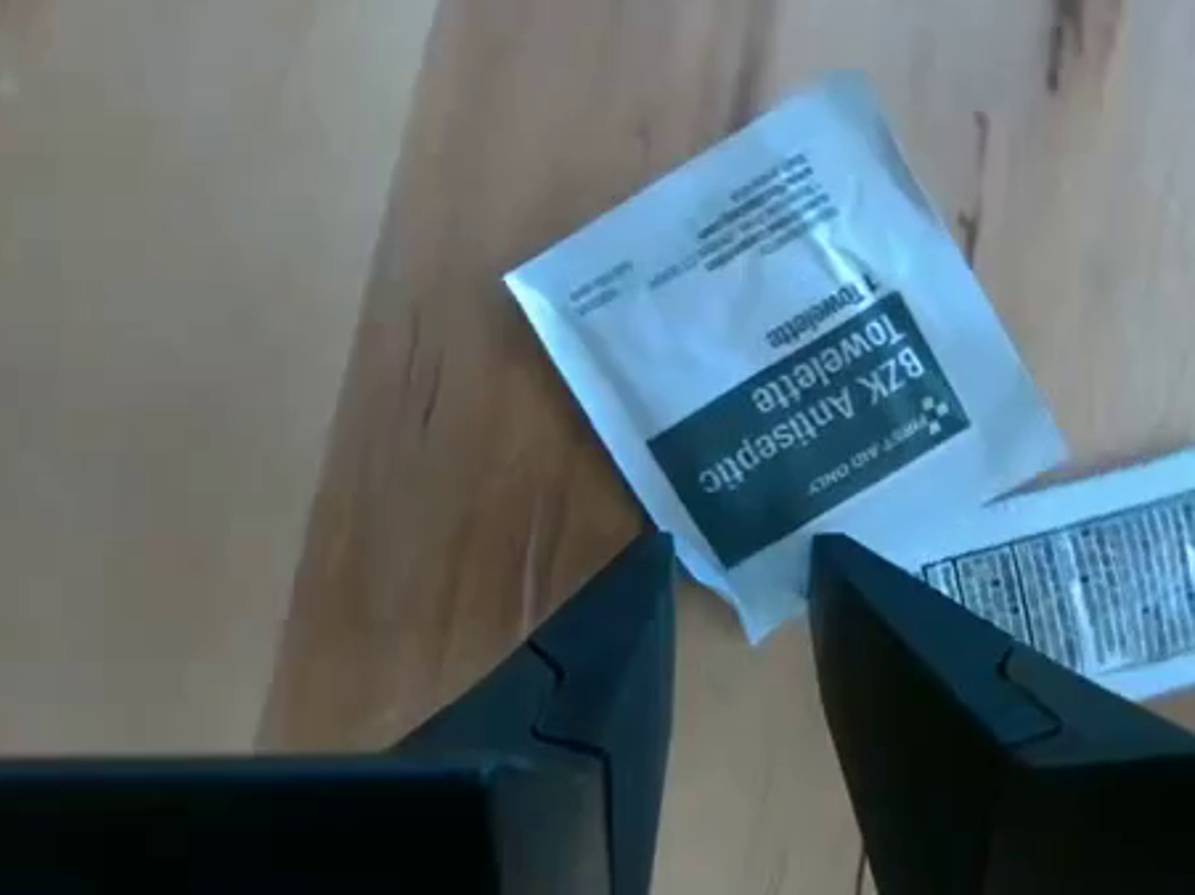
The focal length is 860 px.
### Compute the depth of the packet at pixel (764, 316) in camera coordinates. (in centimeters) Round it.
Approx. 10cm.

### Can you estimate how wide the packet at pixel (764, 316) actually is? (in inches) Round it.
Approx. 2in.

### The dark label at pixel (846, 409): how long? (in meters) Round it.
Approx. 0.03m.

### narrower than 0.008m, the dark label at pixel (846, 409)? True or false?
False.

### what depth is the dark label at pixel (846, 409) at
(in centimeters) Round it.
Approx. 10cm.

